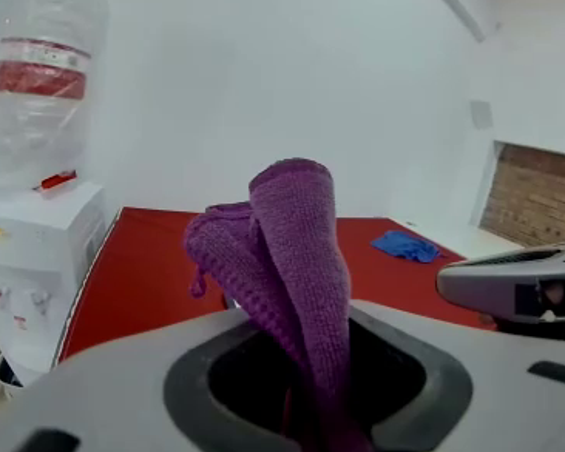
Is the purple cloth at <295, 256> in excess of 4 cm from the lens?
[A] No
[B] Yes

B

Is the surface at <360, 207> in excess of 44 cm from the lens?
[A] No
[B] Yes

B

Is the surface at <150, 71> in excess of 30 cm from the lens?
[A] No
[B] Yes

B

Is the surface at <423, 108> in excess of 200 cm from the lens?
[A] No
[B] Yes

A

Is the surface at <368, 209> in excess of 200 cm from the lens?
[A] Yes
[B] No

B

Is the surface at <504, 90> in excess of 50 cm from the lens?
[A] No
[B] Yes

B

